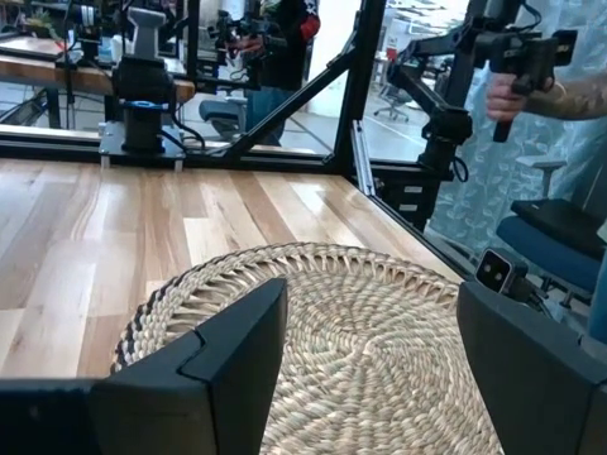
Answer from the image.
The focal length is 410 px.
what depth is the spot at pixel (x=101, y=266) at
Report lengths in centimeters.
43.2 cm
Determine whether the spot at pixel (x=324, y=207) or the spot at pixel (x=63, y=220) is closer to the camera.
the spot at pixel (x=63, y=220)
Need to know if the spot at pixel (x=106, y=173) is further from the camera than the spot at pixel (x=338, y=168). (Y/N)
N
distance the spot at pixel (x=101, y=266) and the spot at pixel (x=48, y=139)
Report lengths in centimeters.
37.9 cm
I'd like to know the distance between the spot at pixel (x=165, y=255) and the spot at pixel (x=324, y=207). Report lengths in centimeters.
28.9 cm
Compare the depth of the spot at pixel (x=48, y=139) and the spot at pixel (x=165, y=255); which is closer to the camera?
the spot at pixel (x=165, y=255)
